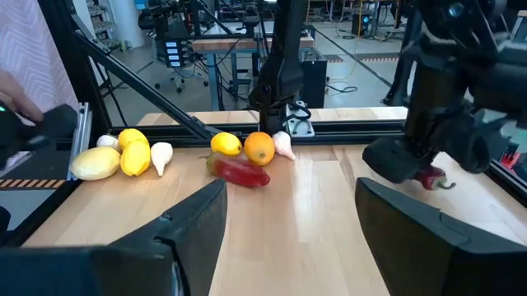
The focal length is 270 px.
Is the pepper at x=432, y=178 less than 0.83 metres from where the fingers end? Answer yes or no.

Yes.

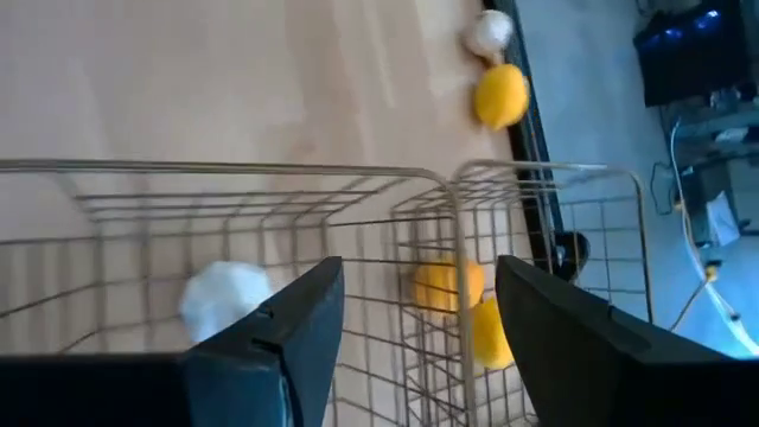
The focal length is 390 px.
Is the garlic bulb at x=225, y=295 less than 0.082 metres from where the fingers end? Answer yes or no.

No.

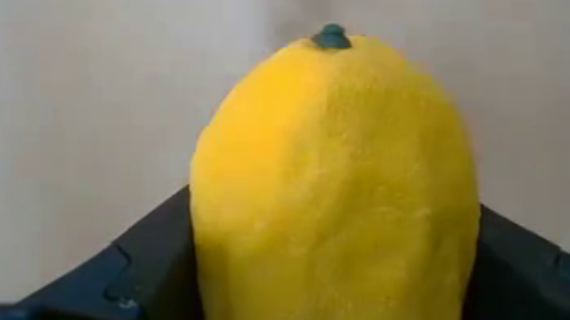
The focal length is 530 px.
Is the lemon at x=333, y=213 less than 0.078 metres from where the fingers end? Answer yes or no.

Yes.

